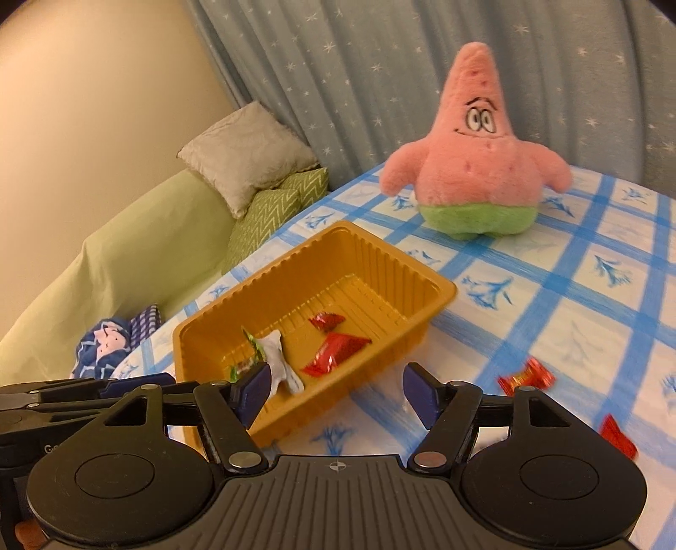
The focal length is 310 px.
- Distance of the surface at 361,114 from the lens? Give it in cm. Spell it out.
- eighty-four centimetres
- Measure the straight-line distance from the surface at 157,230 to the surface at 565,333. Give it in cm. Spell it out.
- one hundred thirty-one centimetres
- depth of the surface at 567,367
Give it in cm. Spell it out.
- twenty-two centimetres
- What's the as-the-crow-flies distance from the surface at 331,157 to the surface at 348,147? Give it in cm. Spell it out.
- ten centimetres
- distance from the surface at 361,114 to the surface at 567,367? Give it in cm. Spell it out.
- eighty-eight centimetres
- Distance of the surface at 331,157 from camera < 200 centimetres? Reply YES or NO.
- YES
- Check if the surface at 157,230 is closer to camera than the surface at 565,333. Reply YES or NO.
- NO
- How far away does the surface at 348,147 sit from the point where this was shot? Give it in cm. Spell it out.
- one hundred nine centimetres
